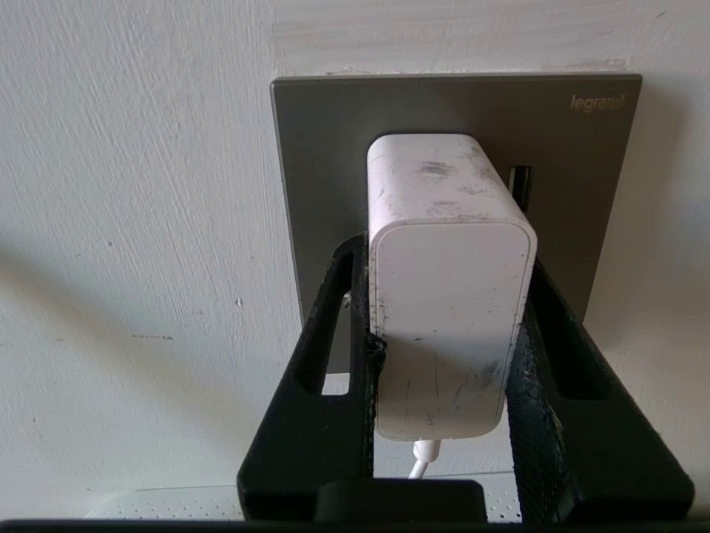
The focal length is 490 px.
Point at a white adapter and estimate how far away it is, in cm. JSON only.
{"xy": [452, 237], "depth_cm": 8.8}
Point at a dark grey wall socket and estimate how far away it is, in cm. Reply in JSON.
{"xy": [548, 121], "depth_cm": 11.8}
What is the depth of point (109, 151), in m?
0.128
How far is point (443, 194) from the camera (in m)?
0.094
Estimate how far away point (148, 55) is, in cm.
11.6
